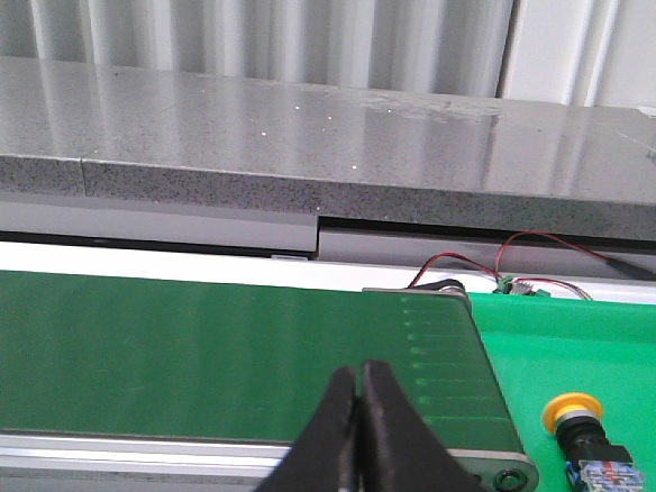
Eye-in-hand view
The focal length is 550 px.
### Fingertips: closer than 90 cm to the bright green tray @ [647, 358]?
Yes

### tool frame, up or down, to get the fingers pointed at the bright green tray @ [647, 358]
Down

